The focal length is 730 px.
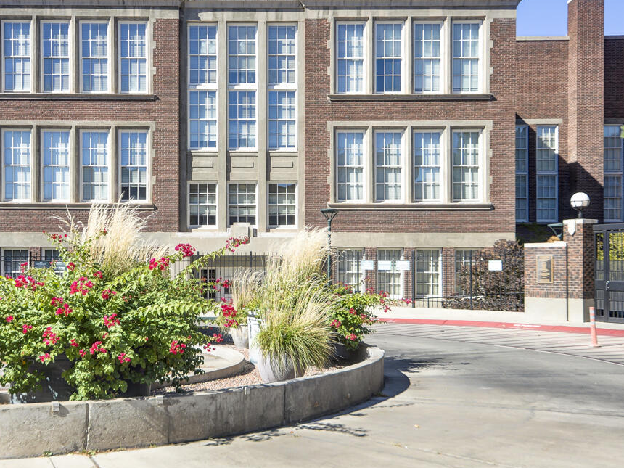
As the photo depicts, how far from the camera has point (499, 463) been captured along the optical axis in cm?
626

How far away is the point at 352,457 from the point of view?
20.8 ft

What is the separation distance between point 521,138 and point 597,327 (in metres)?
20.5

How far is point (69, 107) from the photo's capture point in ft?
102

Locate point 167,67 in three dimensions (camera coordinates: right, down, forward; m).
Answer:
(-6.28, -7.20, 31.48)

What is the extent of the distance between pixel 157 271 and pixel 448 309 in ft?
76.5

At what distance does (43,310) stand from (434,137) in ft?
91.6

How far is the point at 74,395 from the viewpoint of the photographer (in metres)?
6.51

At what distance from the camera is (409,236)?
32191 mm

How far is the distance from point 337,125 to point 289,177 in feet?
9.97

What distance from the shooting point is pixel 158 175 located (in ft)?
103

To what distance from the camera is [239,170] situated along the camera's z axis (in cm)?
3230

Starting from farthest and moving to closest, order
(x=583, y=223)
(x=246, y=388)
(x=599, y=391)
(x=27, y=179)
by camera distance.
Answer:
(x=27, y=179) → (x=583, y=223) → (x=599, y=391) → (x=246, y=388)

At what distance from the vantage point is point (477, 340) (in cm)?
1796

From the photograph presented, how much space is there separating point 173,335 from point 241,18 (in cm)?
2750

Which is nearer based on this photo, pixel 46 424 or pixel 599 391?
pixel 46 424

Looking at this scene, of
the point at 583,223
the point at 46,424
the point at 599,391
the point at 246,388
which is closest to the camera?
the point at 46,424

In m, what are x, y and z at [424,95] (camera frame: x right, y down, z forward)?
(4.84, -5.98, 32.21)

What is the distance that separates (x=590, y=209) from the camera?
40184 millimetres

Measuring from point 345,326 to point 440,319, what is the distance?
1441 cm

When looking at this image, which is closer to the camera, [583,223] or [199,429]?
[199,429]

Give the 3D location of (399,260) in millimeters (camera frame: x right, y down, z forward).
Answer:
(3807, 1166, 32260)

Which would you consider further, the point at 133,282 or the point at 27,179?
the point at 27,179
